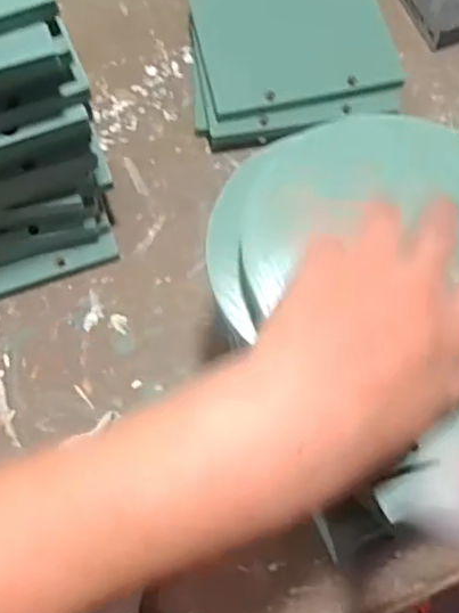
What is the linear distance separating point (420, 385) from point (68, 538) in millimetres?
132

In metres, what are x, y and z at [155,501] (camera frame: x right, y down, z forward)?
(-0.023, 0.060, 0.212)

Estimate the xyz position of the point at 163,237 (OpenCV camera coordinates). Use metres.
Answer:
(-0.050, -0.053, 0.511)

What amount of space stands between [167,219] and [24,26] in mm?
208

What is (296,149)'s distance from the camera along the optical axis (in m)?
0.354

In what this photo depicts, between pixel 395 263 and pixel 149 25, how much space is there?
41.2 cm

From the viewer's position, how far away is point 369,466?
0.235 m

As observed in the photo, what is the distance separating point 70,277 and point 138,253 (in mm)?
53

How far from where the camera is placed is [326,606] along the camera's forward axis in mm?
423

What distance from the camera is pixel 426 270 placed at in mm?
269

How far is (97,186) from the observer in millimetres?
456

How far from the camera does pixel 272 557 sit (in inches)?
17.07

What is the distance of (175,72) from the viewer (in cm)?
56.2

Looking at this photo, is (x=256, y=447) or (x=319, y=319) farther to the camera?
(x=319, y=319)

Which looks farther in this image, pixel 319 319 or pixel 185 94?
pixel 185 94

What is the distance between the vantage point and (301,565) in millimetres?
431

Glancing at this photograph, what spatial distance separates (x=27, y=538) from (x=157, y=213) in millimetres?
338

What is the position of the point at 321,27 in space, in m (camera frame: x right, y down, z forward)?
(0.073, -0.221, 0.527)

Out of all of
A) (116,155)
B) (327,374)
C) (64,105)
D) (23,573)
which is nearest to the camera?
(23,573)

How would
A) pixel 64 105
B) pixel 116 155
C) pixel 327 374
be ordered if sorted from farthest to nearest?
pixel 116 155 > pixel 64 105 > pixel 327 374

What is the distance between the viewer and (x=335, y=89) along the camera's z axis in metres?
0.511

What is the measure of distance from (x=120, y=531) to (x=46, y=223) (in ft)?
0.992

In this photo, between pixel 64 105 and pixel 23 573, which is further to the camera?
pixel 64 105
